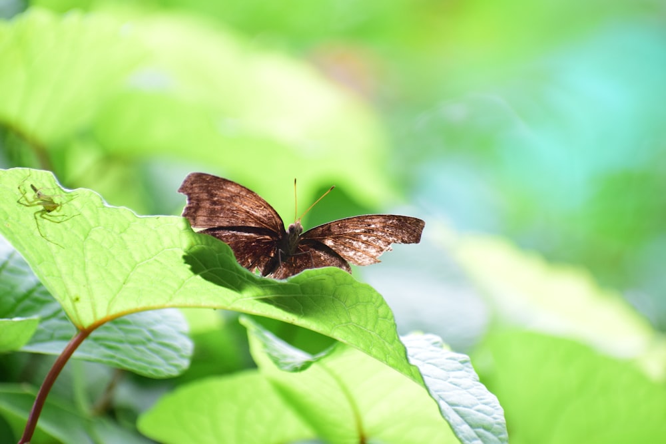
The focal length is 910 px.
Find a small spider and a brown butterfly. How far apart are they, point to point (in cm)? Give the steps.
Small spider: pixel (45, 208), depth: about 17.7 cm
Brown butterfly: pixel (292, 242), depth: about 20.0 cm
Difference across the image: about 4.7 cm
Depth difference = 20.0 - 17.7 = 2.3 cm
Distance = sqrt(difference across the image^2 + depth difference^2) = sqrt(4.7^2 + 2.3^2) = 5.2 cm
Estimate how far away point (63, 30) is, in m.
0.26
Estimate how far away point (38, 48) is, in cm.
25.8
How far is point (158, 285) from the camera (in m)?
0.19
